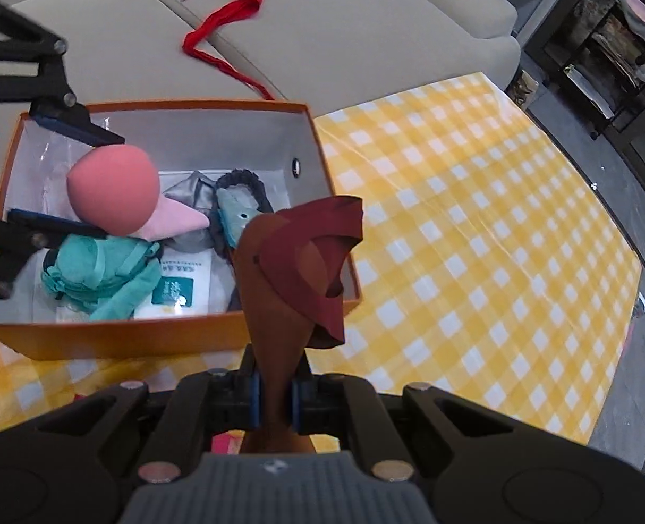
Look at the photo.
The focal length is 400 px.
Camera distance of the yellow checked tablecloth seen at column 469, row 235 (centimetres)? Round it. Just the number.
54
Please report the distance between the lens and the surface at column 126, row 94. Report lengths in centimetres. Round it. Just the number.
46
Find the depth of the red ribbon seen at column 244, row 6. Report lengths in centimetres. Round it. Just the number.
58
What's the camera depth reading for the surface at column 19, row 110 (centimetres)? Round it. Just the number.
39
